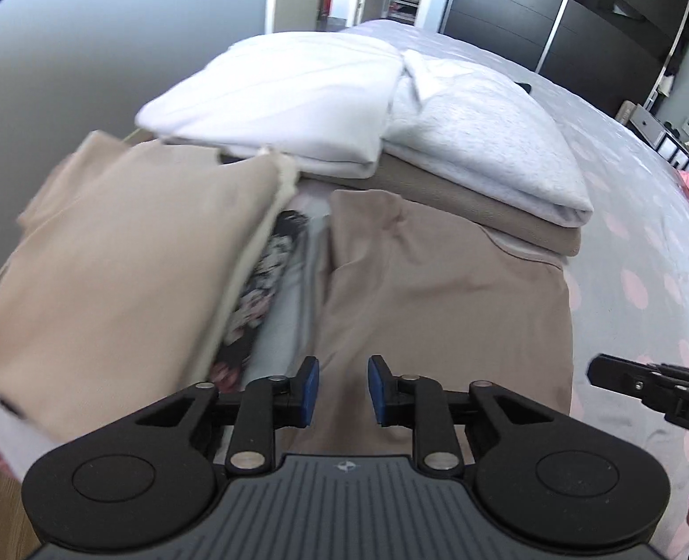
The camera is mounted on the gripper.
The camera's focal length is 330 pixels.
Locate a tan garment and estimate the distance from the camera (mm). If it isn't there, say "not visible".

<441, 291>, 236 mm

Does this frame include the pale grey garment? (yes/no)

yes

